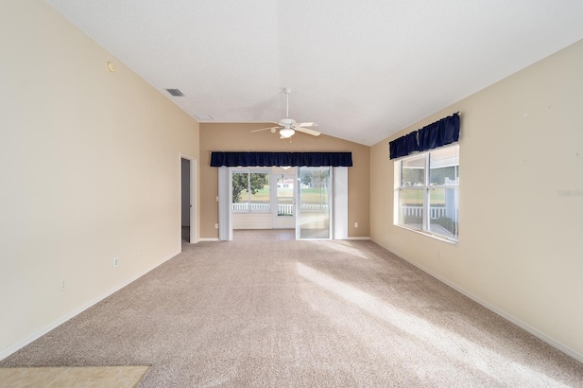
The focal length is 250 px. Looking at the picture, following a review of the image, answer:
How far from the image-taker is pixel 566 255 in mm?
2061

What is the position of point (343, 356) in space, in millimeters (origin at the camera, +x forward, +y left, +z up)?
(1984, -410, -1276)

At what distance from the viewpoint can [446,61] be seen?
8.45ft

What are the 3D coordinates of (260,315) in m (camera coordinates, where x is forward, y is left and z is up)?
(2.63, 0.33, -1.27)

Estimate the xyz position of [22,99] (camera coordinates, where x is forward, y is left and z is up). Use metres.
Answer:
(2.07, 2.24, 0.78)

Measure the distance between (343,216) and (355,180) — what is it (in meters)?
1.02

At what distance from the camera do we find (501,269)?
8.77ft

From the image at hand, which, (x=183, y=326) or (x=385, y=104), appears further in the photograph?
(x=385, y=104)

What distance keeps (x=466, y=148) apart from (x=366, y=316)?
242 cm

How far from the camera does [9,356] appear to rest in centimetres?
196

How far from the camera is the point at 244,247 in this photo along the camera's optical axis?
5859 millimetres

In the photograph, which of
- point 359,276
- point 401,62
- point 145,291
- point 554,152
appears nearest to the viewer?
point 554,152

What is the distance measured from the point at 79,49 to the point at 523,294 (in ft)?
16.8

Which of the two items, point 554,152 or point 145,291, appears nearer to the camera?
point 554,152

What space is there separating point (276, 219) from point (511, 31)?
7487mm

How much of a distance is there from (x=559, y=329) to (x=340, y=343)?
5.93ft

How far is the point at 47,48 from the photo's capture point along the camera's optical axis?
7.52ft

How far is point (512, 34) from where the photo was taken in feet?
6.68

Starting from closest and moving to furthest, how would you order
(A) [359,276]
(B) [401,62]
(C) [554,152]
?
(C) [554,152] → (B) [401,62] → (A) [359,276]

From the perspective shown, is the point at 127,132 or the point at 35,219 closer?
the point at 35,219

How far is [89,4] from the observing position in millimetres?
2271

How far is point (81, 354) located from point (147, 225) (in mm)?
2242

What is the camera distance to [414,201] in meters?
4.65
